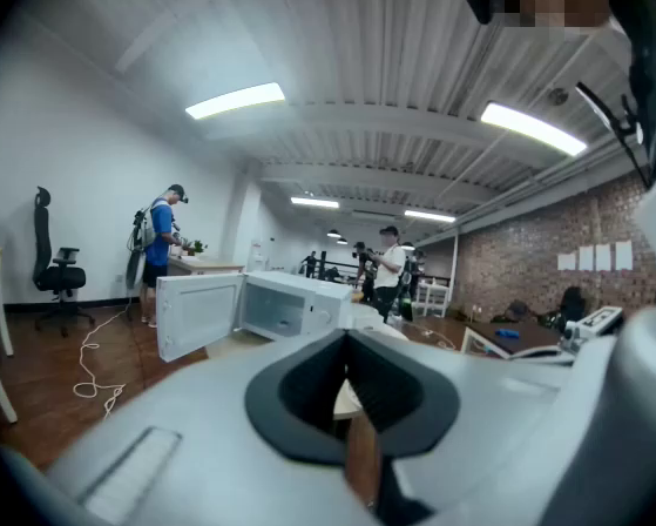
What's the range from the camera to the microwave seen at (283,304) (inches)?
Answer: 33.8 in
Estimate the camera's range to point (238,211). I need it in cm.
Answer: 339.1 cm
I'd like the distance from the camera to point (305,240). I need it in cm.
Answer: 608.2 cm
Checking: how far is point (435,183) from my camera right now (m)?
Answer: 2.824 m
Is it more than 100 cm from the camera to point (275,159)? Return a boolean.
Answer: True
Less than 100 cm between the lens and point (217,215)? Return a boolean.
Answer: False
